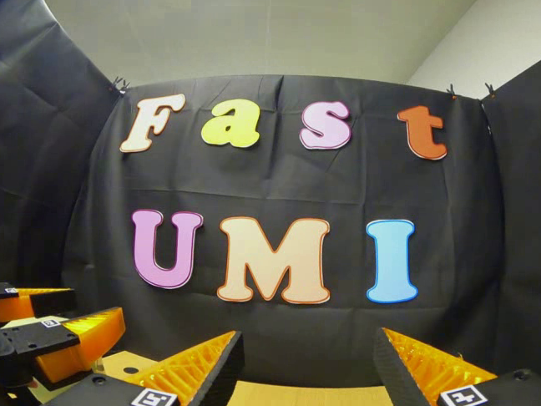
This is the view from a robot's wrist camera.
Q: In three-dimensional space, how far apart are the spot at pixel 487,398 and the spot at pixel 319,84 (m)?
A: 1.207
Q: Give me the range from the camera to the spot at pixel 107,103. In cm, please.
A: 116.1
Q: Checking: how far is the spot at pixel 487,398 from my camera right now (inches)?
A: 1.7
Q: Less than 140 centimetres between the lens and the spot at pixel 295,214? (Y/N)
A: Y
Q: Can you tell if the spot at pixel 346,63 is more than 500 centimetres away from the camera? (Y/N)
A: N
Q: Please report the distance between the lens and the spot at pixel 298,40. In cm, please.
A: 204.1
